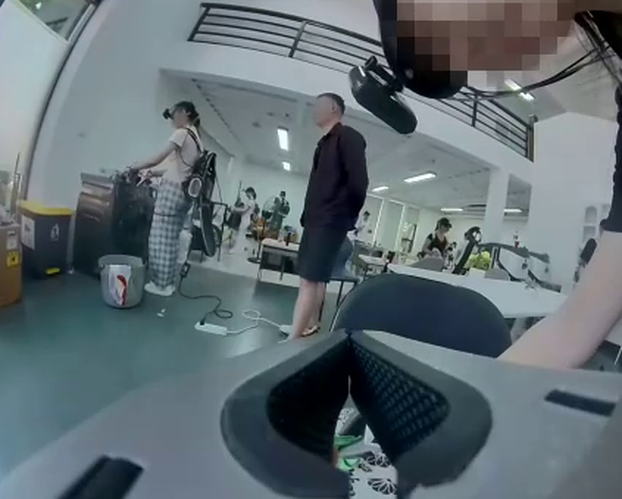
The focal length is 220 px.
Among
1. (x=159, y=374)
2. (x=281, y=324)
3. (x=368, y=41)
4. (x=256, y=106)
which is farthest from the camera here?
(x=256, y=106)

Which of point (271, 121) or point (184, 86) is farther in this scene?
point (271, 121)

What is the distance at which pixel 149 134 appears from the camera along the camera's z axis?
7.680ft

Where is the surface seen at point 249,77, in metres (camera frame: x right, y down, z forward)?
(-0.780, -1.966, 2.125)

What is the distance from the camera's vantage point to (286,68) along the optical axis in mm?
2131

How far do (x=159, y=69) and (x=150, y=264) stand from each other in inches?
93.64

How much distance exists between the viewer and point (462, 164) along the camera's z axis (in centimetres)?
337.4

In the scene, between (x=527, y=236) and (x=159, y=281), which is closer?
(x=159, y=281)

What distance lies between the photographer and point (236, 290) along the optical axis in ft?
7.338

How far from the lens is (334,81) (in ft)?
7.217

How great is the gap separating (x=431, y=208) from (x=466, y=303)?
5.568 meters

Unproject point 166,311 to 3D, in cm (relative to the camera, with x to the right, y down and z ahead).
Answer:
(-104.4, 45.9, 148.9)

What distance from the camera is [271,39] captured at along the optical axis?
2171mm

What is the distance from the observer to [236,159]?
5230mm

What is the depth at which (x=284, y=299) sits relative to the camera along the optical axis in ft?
7.506

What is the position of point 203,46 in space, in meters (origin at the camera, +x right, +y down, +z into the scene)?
(-1.426, -2.432, 1.991)

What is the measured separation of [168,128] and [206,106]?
117.3 centimetres

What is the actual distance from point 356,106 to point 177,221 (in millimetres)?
2257

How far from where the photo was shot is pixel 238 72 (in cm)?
210.5

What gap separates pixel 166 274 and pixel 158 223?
408 mm

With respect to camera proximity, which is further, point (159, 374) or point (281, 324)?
point (281, 324)

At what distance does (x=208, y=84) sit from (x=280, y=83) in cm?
150.7

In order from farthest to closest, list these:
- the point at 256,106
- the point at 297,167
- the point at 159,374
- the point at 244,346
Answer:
the point at 297,167 > the point at 256,106 > the point at 244,346 > the point at 159,374
